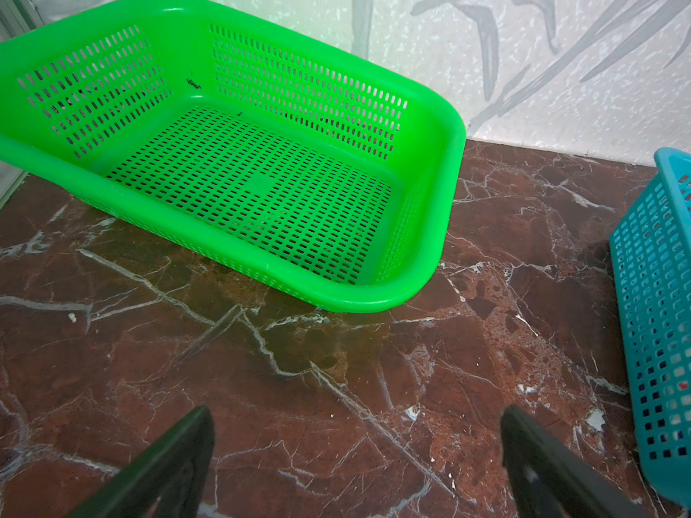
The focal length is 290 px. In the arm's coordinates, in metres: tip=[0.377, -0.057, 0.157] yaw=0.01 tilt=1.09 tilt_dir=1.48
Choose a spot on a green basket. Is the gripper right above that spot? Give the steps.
Green basket: pixel (453, 148)
Spot straight below the gripper: (318, 456)
Gap right in the image ≈ 0.101 m
Gap up in the image ≈ 0.219 m
Image right, in the arm's axes = (cos(yaw), sin(yaw)) = (cos(0.01), sin(0.01)) = (1.000, 0.010)
Image up, in the arm's axes = (-sin(yaw), cos(yaw)) = (-0.010, 1.000)
Move = gap right * image right + gap up * image up = 0.101 * (1.000, 0.010) + 0.219 * (-0.010, 1.000) = (0.099, 0.220) m
New position = tip + move = (0.377, -0.057) + (0.099, 0.220) = (0.476, 0.163) m
Distance to move = sqrt(0.099^2 + 0.220^2) = 0.241 m
Lined up (within 0.02 m)? 0.241 >= 0.02, so no
